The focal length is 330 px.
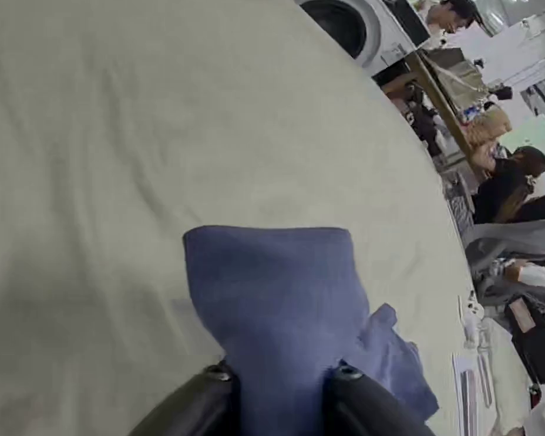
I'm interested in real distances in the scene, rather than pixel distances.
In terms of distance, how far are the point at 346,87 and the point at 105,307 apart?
0.74 meters

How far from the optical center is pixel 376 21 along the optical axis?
114.4cm

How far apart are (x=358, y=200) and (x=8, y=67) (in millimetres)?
480

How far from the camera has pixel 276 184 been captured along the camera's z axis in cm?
36.8

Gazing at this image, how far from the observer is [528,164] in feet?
5.01

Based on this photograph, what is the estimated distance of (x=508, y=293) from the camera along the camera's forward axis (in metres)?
1.86

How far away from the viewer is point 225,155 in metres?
0.32

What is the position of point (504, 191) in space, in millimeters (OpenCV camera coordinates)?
(1239, -135, 1511)

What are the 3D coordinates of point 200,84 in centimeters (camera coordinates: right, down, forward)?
(-7.7, -14.2, 33.3)

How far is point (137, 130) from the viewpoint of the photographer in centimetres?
24.9

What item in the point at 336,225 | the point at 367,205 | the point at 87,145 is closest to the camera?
the point at 87,145

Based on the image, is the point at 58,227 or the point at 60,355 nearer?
the point at 60,355

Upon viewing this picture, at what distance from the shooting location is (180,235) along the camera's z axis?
0.806 ft

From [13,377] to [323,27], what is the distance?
56.31 inches

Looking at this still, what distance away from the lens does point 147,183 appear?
0.24 meters

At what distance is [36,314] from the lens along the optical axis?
5.88 inches

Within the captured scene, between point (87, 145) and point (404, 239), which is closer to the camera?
point (87, 145)

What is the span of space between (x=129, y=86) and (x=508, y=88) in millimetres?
4821

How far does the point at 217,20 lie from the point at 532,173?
191.0 centimetres

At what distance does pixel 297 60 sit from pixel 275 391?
614 mm

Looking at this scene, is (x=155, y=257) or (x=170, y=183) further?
(x=170, y=183)

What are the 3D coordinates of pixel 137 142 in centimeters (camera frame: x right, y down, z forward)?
(-10.6, -5.9, 24.6)

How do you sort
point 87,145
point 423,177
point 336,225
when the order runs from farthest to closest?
point 423,177 → point 336,225 → point 87,145
